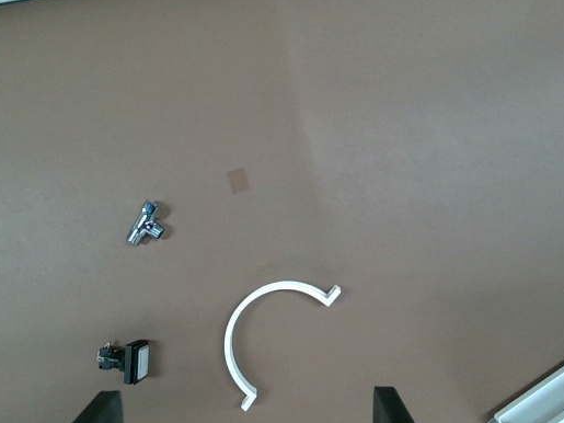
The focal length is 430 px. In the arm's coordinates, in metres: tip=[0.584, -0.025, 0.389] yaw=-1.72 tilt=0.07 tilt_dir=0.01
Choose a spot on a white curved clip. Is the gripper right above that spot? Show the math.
White curved clip: pixel (325, 298)
Going straight down, the gripper lands at: (273, 278)
Gap right in the picture ≈ 0.065 m
Gap up in the picture ≈ -0.025 m
Picture right, in the arm's axes = (cos(yaw), sin(yaw)) = (cos(-1.72), sin(-1.72)) = (-0.149, -0.989)
Picture up, in the arm's axes = (-sin(yaw), cos(yaw)) = (0.989, -0.149)
Move = gap right * picture right + gap up * picture up = 0.065 * (-0.149, -0.989) + (-0.025) * (0.989, -0.149) = (-0.034, -0.061) m
Goal = tip + move = (0.584, -0.025) + (-0.034, -0.061) = (0.550, -0.086) m
Length of the move = sqrt((-0.034)^2 + (-0.061)^2) = 0.070 m
Lined up (within 0.02 m)? 0.070 >= 0.02, so no
